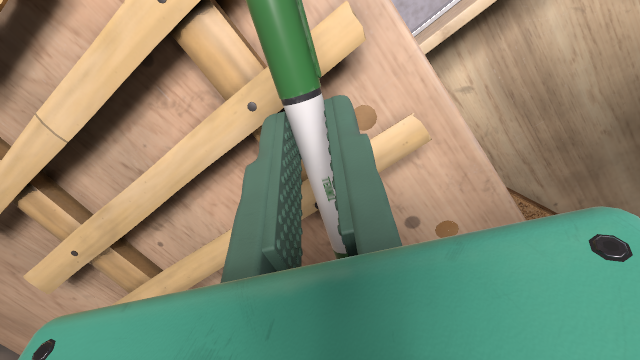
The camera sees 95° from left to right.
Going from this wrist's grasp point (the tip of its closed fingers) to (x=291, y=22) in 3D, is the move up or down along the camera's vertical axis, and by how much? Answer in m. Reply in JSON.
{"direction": "up", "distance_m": 0.021}

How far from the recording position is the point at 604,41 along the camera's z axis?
1.011 ft

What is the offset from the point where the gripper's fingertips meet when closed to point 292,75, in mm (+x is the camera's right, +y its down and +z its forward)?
(-6, -5, -32)

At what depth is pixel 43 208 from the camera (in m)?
0.249

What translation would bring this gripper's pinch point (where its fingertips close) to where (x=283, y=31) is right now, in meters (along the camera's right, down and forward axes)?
(-0.008, -0.018, -0.038)

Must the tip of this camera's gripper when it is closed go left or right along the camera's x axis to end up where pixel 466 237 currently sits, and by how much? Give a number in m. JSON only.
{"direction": "right", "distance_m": 0.028}

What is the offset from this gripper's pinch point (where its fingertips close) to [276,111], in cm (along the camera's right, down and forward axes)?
(-2.3, -0.9, 4.3)

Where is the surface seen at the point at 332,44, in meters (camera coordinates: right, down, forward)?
(0.007, -0.076, 0.163)

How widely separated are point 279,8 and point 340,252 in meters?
0.110

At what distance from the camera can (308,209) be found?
0.706 feet

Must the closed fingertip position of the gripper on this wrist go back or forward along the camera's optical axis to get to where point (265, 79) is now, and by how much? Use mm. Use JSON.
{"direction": "forward", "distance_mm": 34}

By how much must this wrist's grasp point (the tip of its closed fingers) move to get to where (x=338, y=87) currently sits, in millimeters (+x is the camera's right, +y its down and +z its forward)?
(17, -29, 59)

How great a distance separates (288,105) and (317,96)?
0.012m

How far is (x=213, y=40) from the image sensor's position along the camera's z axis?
175 mm

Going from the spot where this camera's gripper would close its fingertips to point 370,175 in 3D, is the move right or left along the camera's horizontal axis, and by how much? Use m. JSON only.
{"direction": "right", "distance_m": 0.018}

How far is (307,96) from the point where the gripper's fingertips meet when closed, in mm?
28

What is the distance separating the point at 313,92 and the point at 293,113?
1.2 centimetres

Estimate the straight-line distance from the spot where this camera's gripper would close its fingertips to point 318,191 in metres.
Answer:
0.041

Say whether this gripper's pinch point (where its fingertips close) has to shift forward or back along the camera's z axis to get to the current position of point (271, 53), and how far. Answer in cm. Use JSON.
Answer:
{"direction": "back", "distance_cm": 3.4}

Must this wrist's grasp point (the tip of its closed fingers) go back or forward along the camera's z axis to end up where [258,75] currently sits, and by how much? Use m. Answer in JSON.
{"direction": "forward", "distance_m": 0.034}
